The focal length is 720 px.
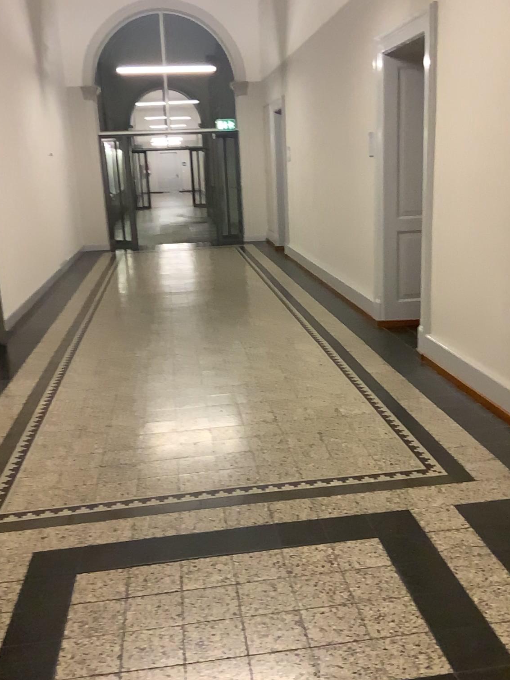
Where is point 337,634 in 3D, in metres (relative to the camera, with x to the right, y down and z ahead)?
(0.27, 0.96, 2.36)

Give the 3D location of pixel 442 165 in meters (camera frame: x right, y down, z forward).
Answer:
(1.23, -1.15, 4.66)

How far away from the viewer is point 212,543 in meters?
2.96

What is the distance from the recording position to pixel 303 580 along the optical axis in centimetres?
267

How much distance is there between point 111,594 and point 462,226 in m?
3.06

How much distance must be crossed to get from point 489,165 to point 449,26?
109cm

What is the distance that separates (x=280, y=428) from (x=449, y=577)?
1608 millimetres

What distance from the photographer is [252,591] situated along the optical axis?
2625 mm

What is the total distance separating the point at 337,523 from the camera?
3.08m

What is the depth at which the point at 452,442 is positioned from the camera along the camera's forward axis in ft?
12.5

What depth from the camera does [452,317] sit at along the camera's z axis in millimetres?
4697

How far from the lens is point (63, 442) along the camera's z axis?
13.4 ft

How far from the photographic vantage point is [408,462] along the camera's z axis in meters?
3.61

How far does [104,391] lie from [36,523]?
68.8 inches

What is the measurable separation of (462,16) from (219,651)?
380cm

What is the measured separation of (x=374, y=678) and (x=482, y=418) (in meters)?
2.26

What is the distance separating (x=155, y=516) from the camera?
3.21 metres

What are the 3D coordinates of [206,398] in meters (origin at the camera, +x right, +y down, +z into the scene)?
(-0.32, 0.37, 4.64)
